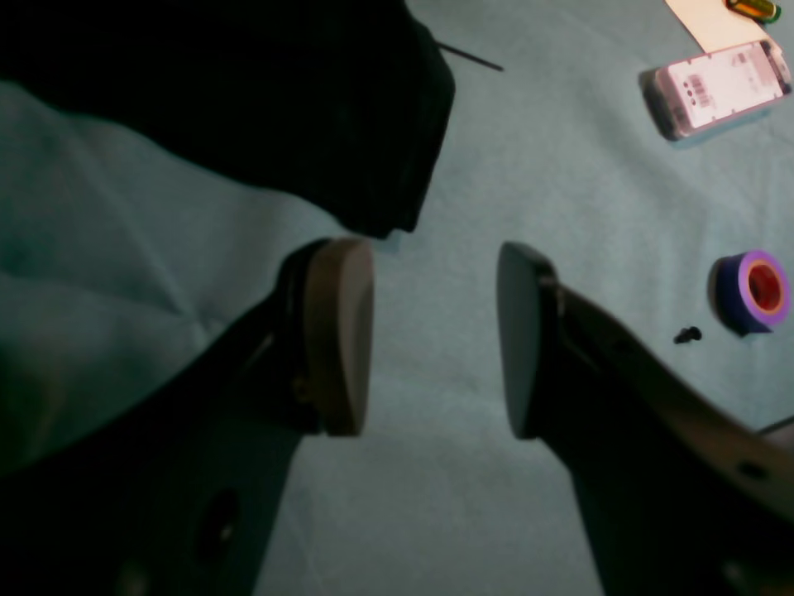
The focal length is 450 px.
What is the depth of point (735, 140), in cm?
33.4
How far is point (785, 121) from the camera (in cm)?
36.2
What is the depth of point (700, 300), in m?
0.297
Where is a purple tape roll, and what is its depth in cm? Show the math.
Pixel: (751, 276)
Opposite edges: (753, 251), (753, 332)
Apparent span = 332 - 251 = 81 px
Real span ≈ 5.4 cm
Distance = focal length · real span / apparent span = 450 · 5.4 / 81 = 30.0 cm
